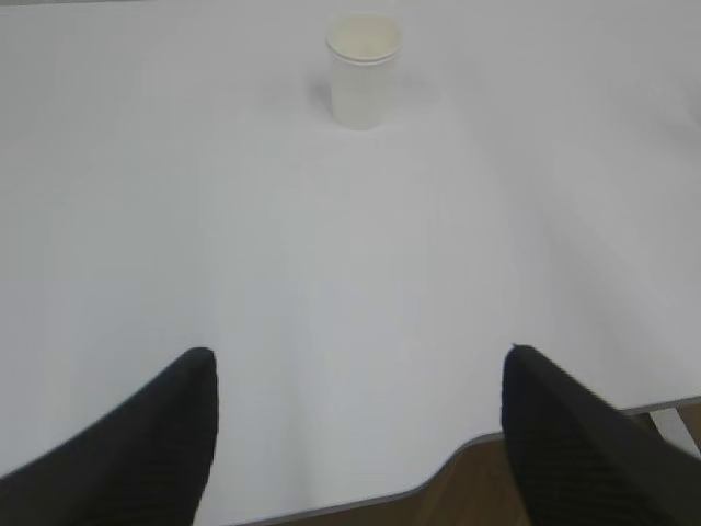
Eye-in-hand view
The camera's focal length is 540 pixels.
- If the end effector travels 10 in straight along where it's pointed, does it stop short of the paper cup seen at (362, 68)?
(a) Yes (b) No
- a
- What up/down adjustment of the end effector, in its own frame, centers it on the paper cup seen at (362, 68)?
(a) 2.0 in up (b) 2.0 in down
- a
